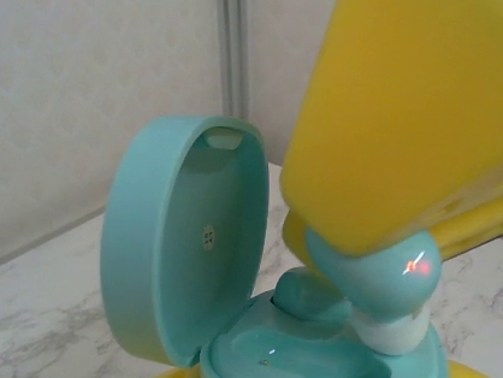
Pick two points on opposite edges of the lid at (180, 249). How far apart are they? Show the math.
Real span ~ 3.5 cm
Edge pixels: (162, 361), (203, 117)
Apparent span = sqrt((203 - 162)**2 + (361 - 117)**2) = 247 px
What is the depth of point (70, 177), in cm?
62.7
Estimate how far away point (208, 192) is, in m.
0.089
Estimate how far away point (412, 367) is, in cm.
6.9
